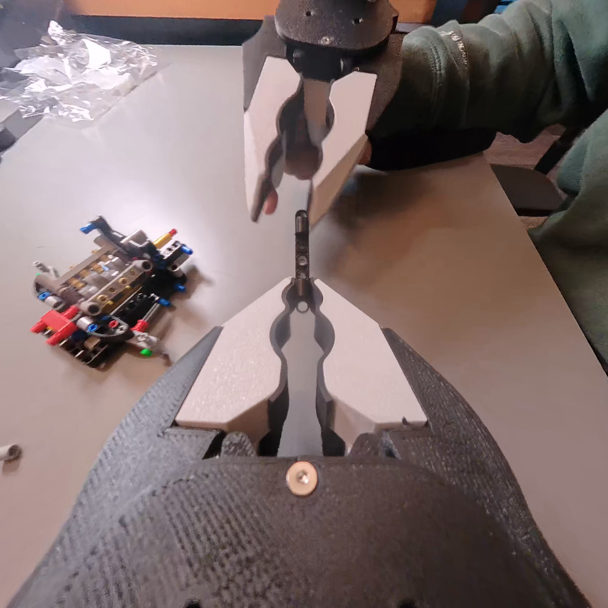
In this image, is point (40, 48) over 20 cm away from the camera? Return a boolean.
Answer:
True
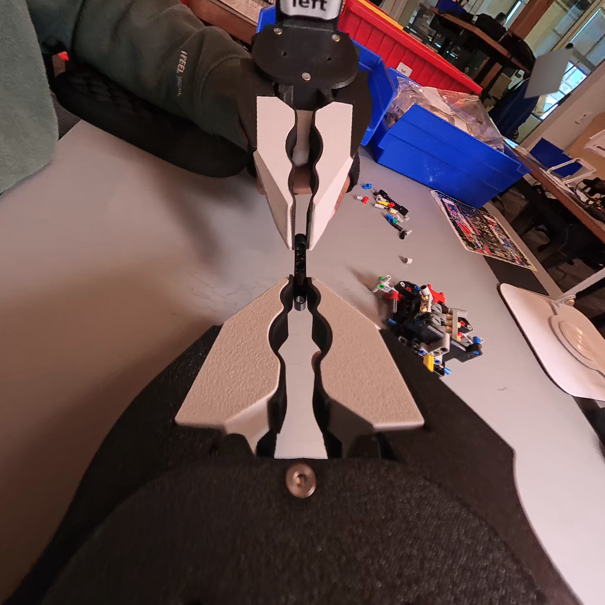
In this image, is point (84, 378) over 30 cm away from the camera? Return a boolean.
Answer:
False
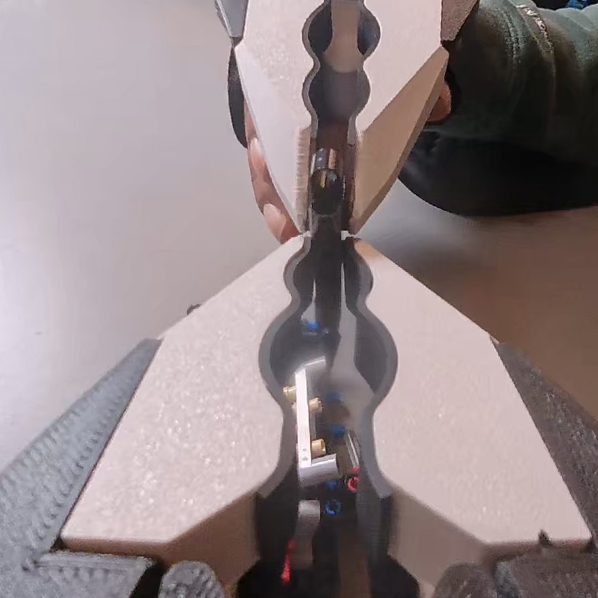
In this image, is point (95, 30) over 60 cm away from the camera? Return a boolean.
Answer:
False
